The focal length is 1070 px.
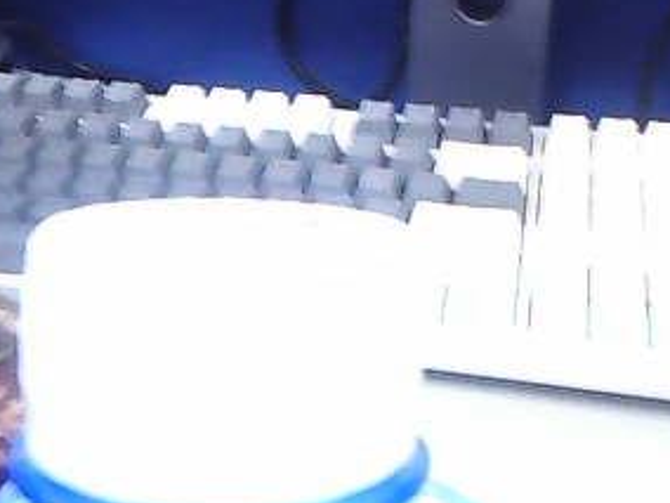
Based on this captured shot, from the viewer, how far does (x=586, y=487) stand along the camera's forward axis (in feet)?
1.11

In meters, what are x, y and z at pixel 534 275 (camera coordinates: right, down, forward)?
(0.070, 0.008, 0.381)

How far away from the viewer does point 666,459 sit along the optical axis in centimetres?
35.0

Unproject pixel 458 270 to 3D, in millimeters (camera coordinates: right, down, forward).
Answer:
(44, 6, 380)

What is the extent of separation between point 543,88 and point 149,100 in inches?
7.15

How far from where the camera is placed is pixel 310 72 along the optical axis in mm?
571

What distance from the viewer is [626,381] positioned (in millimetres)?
356

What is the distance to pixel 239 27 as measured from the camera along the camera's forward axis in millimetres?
571

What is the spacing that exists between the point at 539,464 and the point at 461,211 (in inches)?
3.97

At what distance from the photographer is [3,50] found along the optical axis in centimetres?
57.7

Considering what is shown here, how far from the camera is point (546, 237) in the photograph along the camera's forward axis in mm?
397

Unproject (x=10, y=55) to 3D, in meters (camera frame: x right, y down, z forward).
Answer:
(-0.179, -0.108, 0.585)

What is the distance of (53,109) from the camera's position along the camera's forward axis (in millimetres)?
467

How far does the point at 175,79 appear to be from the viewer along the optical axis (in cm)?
59.8

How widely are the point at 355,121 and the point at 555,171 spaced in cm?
8.8

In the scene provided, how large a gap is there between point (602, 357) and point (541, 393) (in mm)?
33
